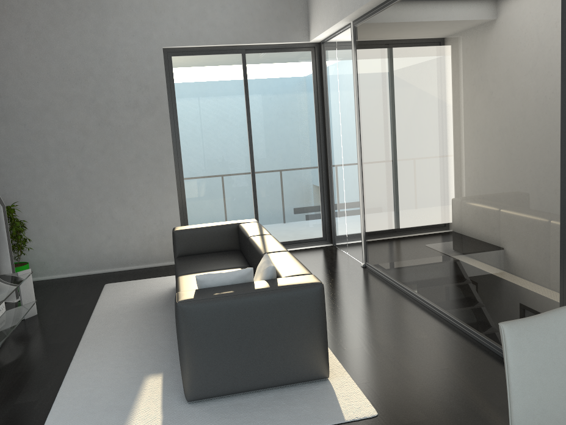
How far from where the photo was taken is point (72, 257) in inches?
265

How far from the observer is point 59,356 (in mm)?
4224

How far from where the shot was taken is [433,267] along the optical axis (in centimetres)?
450

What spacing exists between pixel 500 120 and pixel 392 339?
177 cm

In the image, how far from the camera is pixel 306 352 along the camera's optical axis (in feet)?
11.1

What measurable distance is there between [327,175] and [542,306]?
4373mm

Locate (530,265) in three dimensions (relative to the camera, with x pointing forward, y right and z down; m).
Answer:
(3.23, 1.49, 0.32)

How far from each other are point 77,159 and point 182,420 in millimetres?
4349

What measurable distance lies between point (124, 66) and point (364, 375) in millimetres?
4799

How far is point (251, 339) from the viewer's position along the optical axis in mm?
3301

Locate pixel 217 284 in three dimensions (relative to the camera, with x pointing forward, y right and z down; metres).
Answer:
(3.47, -0.42, 0.46)

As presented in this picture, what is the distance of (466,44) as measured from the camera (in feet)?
12.1

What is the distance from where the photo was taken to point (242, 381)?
131 inches

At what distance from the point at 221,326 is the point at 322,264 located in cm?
329

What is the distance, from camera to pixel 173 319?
4.87m

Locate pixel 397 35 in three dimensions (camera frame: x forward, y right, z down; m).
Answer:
(4.72, 1.01, -1.55)

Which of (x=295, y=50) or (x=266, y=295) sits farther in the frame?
(x=295, y=50)

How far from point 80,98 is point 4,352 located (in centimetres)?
325

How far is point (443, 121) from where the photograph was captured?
4.08m

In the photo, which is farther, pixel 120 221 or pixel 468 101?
pixel 120 221

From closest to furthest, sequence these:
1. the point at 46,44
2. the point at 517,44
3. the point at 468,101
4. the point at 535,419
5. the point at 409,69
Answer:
1. the point at 535,419
2. the point at 517,44
3. the point at 468,101
4. the point at 409,69
5. the point at 46,44

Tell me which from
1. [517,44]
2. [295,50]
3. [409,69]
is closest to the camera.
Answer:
[517,44]

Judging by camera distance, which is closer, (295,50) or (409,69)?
(409,69)
